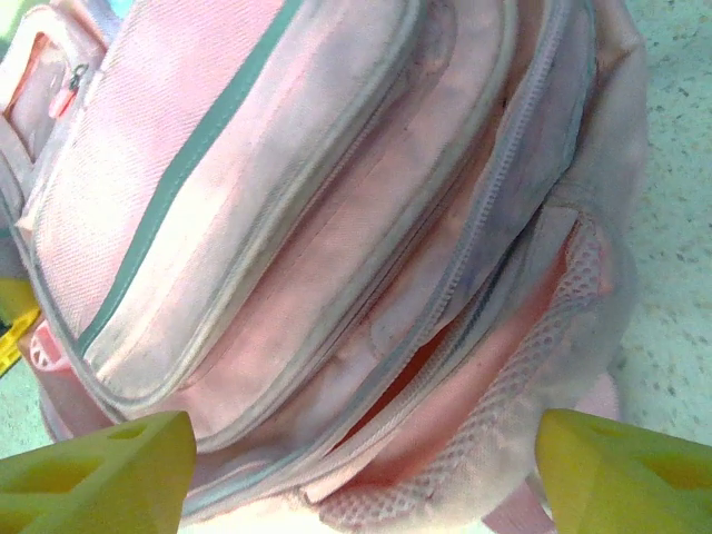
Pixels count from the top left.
the bag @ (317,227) z-depth ... 148 mm
the bag side relative to gripper (left/right) ... left
Cam-frame gripper up/down to face the bag ... up
